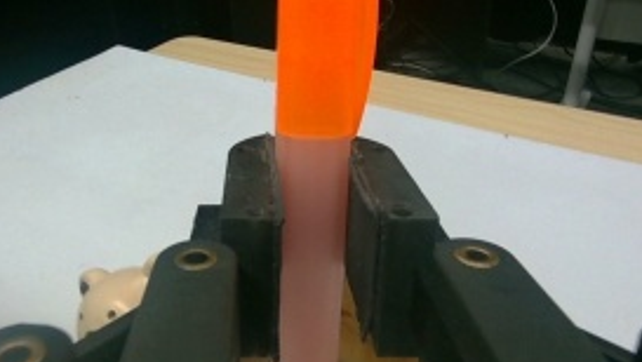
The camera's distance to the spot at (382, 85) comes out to 0.457 m.
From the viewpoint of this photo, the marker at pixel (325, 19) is 0.080 m away.
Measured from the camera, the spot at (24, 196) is 0.310 m away.
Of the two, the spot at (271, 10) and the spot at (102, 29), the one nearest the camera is the spot at (102, 29).
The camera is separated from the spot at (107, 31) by 1.223 m.
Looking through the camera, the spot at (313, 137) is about 0.087 m away.
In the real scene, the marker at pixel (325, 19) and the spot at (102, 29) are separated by 1.297 m, point to point.
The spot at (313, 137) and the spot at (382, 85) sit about 0.382 m from each other.
